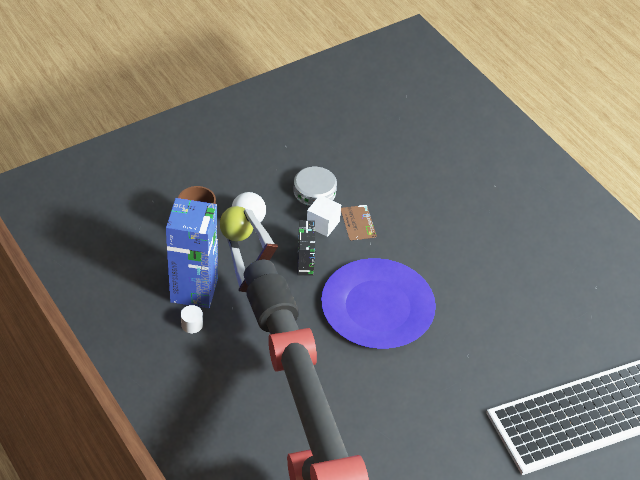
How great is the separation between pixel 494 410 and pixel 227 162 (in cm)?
76.3

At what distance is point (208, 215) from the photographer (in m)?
2.066

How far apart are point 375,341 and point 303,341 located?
0.689 ft

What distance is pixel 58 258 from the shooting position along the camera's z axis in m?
2.252

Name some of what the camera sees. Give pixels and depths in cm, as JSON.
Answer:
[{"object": "cylinder", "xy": [191, 319], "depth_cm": 213.6}, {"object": "can", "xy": [314, 185], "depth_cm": 236.4}]

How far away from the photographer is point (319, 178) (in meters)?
2.378

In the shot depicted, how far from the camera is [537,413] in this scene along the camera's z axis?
2.064 m

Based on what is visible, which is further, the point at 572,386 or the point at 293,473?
the point at 572,386

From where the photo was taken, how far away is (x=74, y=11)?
12.412 ft

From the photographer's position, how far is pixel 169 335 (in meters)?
2.150

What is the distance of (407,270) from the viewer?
2262 mm

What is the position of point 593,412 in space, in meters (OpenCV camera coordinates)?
(0.471, 0.297, 2.071)

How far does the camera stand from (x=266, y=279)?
6.782 feet

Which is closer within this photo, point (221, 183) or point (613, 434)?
point (613, 434)

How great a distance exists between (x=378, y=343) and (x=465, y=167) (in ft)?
1.651

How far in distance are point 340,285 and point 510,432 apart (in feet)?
1.386

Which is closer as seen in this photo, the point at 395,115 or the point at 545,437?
the point at 545,437

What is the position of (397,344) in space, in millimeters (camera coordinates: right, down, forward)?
(138, 187, 2147)
